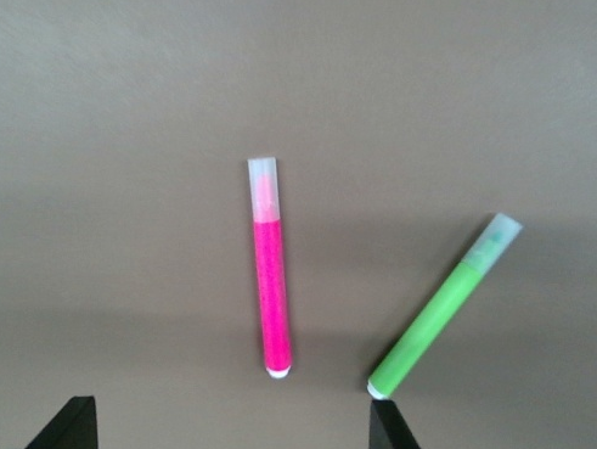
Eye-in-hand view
* **the spot at (95, 17) z distance from camera:** 25.4 cm
* **the spot at (377, 95) depth (from camera):** 26.5 cm
* **estimated 3D distance, the spot at (258, 35) to the spot at (3, 160):** 16.6 cm
* **depth to the spot at (542, 67):** 26.5 cm
* **the spot at (258, 35) camera distance:** 25.8 cm
* **distance camera to the spot at (3, 160):** 26.7 cm
* **camera-to-spot at (215, 138) distance:** 26.8 cm
